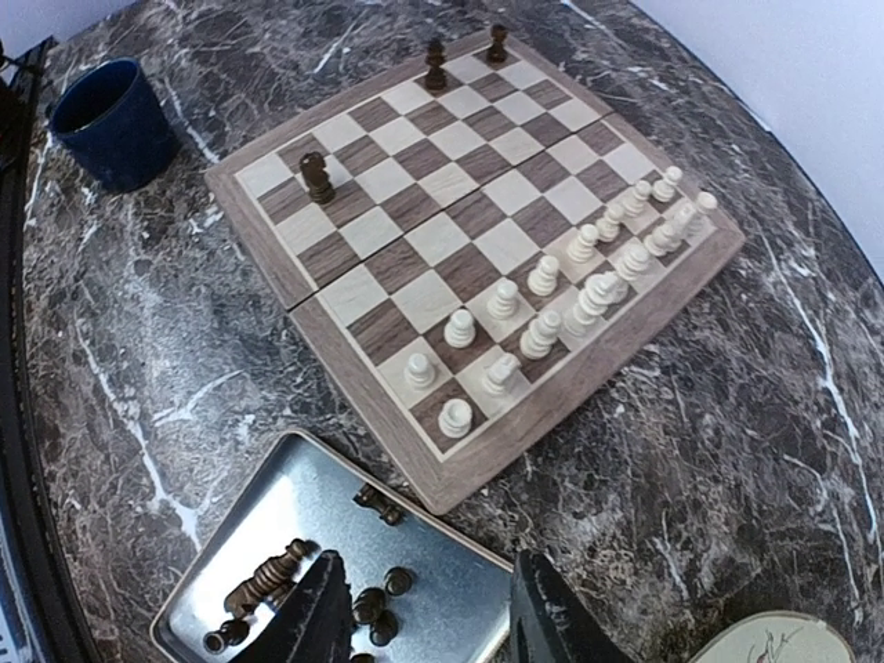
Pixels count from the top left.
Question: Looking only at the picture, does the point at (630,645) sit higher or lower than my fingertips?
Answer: The point at (630,645) is lower in the picture.

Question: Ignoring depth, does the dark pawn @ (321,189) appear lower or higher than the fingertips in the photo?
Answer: The dark pawn @ (321,189) is higher in the photo.

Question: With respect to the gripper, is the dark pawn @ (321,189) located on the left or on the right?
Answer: The dark pawn @ (321,189)? left.

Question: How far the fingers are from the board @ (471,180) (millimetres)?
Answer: approx 259 mm

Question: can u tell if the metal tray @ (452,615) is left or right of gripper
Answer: right

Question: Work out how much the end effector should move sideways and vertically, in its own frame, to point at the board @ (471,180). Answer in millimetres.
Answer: The in-plane displacement from the gripper axis to the board @ (471,180) amounts to 27 mm to the right and 48 mm up.

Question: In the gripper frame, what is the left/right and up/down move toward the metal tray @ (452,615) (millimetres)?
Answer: Move the gripper 12 mm to the right and 154 mm down.

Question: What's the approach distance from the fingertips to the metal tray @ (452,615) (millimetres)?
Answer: It's 79 mm.

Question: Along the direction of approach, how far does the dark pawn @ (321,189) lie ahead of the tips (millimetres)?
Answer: Estimated 234 mm.

